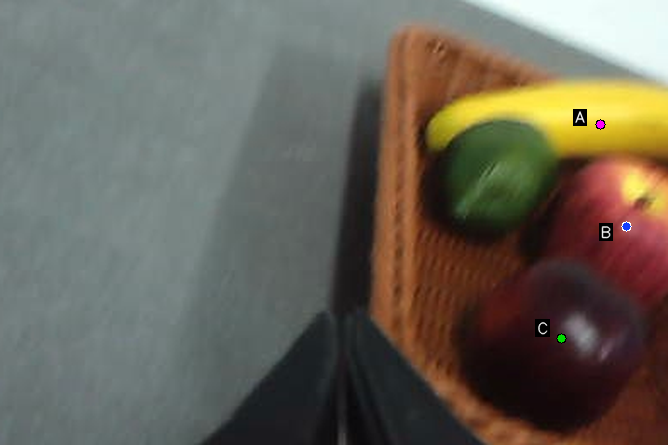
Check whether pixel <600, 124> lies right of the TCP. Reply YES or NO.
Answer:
YES.
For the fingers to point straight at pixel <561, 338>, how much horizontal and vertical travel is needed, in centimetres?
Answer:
Right by 8.0cm, down by 9.5cm.
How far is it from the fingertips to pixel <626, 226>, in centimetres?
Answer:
26.2cm.
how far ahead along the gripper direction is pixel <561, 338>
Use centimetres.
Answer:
13.8cm.
